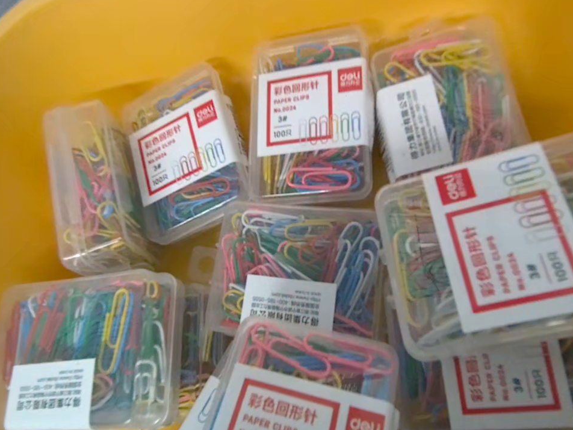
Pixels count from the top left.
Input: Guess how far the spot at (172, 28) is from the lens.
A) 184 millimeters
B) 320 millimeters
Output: A
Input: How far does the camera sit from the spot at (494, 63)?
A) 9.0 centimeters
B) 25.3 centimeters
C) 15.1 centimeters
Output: C
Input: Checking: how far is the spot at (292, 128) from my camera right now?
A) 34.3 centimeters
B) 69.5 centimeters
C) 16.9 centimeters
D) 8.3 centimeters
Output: C
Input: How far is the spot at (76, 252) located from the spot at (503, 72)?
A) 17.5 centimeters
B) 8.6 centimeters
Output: A
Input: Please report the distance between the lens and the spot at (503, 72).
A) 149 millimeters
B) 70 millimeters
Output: A
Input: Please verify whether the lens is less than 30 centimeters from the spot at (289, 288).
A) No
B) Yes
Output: B
